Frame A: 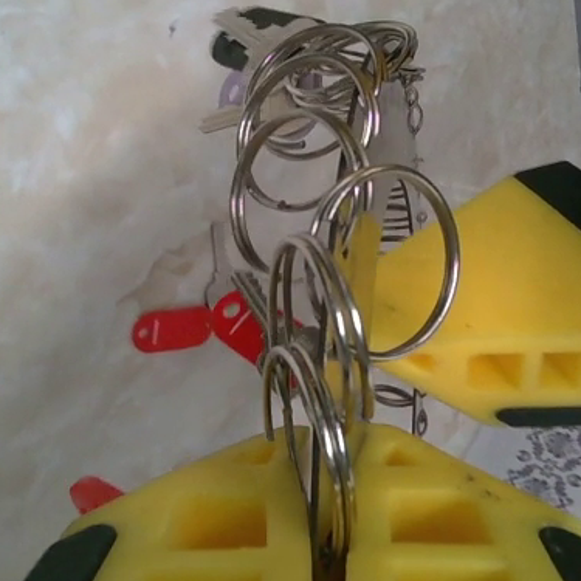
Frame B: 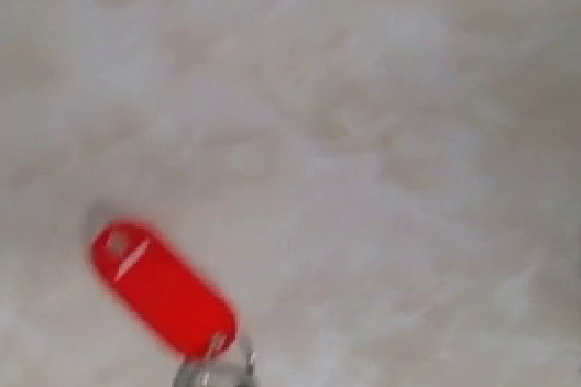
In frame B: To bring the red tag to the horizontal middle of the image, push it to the right.
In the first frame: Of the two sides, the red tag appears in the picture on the left.
